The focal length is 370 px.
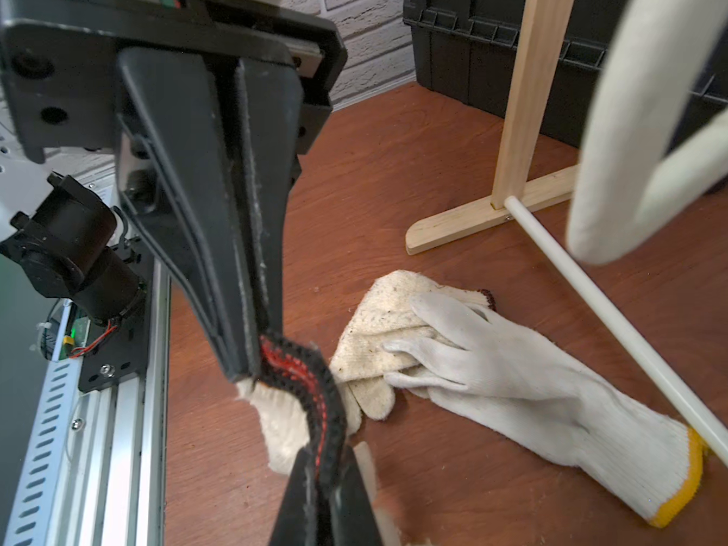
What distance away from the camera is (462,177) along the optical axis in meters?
0.443

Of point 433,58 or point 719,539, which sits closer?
point 719,539

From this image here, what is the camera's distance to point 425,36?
0.512 metres

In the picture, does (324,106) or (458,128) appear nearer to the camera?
(324,106)

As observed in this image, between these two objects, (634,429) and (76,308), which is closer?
(634,429)

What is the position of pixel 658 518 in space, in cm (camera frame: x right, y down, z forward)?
(17.4, 13.7, 24.3)

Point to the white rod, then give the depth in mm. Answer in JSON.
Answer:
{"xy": [643, 358], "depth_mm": 274}

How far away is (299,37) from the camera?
13.3 cm

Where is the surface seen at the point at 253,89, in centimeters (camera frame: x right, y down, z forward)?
(-3.5, -5.4, 11.1)

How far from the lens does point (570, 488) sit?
261mm

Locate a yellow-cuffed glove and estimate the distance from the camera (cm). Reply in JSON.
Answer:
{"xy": [530, 392], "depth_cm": 27.9}

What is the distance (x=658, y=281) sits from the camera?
331mm

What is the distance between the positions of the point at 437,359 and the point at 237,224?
8.87 inches

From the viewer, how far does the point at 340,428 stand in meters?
0.084

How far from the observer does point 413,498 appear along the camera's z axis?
0.267 metres

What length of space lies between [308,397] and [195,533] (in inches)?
10.50

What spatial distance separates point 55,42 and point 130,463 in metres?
0.332

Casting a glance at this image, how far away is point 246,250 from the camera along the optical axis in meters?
0.101

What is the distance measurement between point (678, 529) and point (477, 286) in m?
0.190
